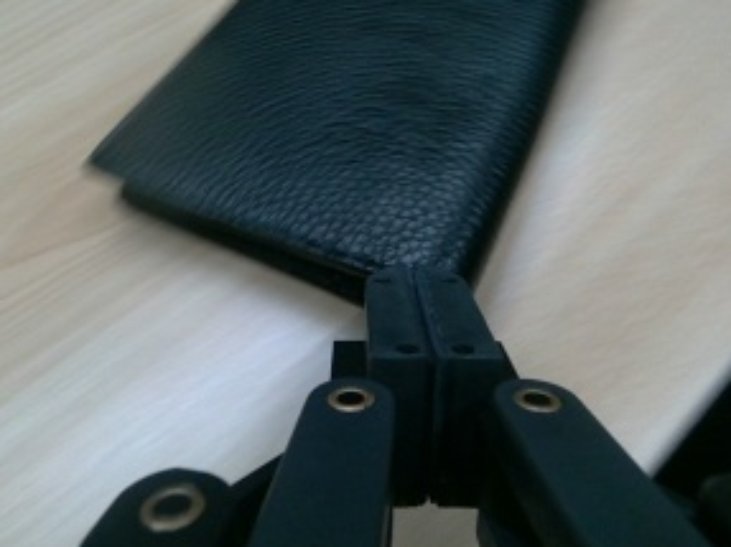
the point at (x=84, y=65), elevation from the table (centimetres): 0.0
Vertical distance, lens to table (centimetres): 11.3
